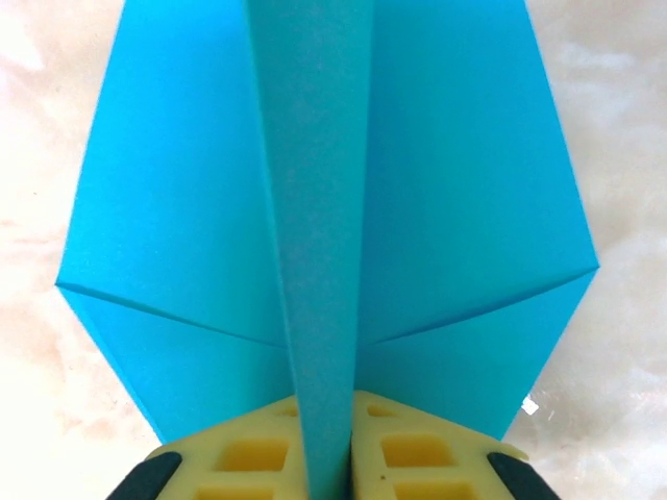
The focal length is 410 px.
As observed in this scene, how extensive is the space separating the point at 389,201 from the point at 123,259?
62mm

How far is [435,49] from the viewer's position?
0.086 meters

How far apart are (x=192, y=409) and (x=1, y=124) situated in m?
0.075

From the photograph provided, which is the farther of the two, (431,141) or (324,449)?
(431,141)

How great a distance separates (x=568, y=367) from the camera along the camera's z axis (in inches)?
3.48

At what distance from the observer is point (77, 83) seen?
8.3 centimetres

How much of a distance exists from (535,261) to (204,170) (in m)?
0.077

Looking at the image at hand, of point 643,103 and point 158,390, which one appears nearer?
point 643,103

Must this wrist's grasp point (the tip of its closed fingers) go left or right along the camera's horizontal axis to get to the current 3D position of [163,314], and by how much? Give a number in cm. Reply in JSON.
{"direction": "left", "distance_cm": 4.0}

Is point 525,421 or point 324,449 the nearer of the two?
point 324,449

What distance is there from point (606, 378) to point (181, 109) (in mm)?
110

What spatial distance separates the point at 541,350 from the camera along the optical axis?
0.307ft

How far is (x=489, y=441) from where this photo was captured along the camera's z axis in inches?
2.63

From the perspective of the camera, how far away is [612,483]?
93 millimetres

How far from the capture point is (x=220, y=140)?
90mm

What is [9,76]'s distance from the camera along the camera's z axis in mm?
84

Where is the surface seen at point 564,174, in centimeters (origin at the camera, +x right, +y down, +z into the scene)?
(5.1, -1.8, 9.0)

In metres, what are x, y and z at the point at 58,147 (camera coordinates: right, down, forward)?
(-0.058, -0.023, 0.086)

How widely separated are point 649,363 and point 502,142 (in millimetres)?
57

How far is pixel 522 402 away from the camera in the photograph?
9.1cm

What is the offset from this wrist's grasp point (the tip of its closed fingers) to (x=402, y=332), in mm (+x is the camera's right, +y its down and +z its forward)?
(15, -17, 0)

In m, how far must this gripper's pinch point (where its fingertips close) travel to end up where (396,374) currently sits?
0.016

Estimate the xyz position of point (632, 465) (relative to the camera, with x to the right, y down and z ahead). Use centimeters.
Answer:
(6.7, 4.8, 9.2)

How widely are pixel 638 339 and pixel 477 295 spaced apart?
0.034 metres
